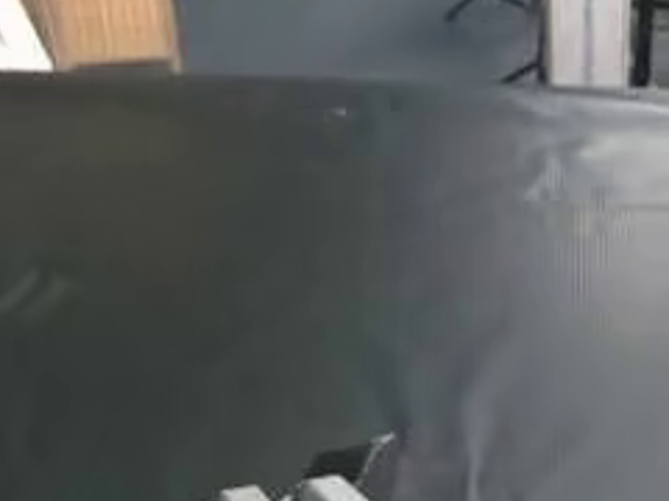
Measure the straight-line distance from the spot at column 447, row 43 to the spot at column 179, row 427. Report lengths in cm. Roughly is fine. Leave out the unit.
291
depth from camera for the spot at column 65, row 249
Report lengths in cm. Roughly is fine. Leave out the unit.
46
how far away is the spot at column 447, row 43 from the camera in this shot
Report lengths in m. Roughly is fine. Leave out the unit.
3.12
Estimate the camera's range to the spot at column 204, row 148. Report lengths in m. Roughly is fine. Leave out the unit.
0.55
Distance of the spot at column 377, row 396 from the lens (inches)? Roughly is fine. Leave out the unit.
14
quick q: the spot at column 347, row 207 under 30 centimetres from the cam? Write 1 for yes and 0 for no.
0
